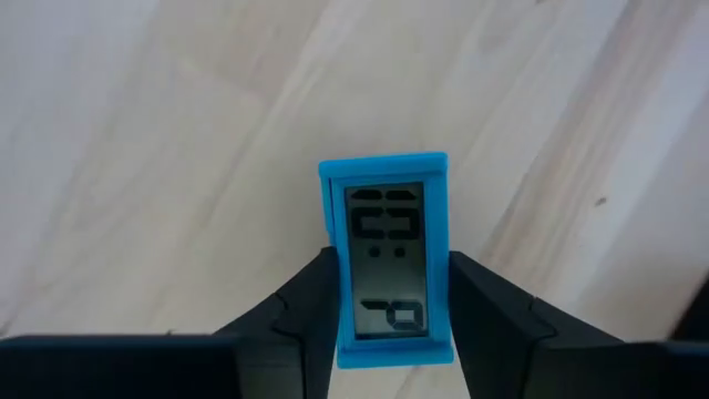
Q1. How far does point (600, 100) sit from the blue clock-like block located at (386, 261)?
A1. roughly 4.2 inches

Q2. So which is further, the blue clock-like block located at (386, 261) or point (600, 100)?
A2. Point (600, 100), I'd say.

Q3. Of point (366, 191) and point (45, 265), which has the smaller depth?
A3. I'd say point (366, 191).

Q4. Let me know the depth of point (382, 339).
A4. The depth is 4.3 inches.

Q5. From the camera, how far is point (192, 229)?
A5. 4.9 inches or so.

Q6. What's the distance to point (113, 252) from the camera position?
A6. About 4.9 inches from the camera.

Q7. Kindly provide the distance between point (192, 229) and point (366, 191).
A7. 2.6 inches or so.

